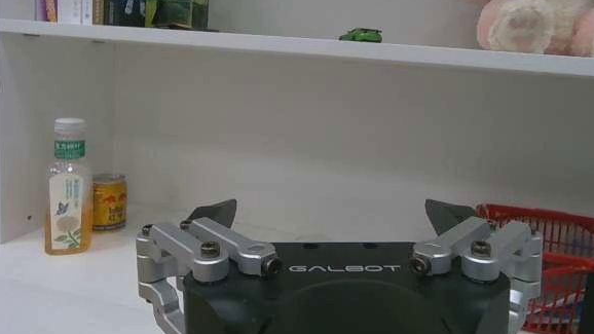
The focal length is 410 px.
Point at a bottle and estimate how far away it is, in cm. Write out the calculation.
Position in the image: (68, 229)
Edges: (68, 118), (68, 254)
Span in pixels = 254 - 118 = 136 px
Physical span ≈ 20.7 cm
Depth = focal length * physical span / span in pixels = 410 * 20.7 / 136 = 62.4 cm
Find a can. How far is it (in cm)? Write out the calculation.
Position in the image: (109, 186)
Edges: (110, 174), (110, 229)
Span in pixels = 229 - 174 = 55 px
Physical span ≈ 9.5 cm
Depth = focal length * physical span / span in pixels = 410 * 9.5 / 55 = 70.8 cm
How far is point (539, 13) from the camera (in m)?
0.420
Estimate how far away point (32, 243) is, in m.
0.634
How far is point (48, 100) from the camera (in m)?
0.678
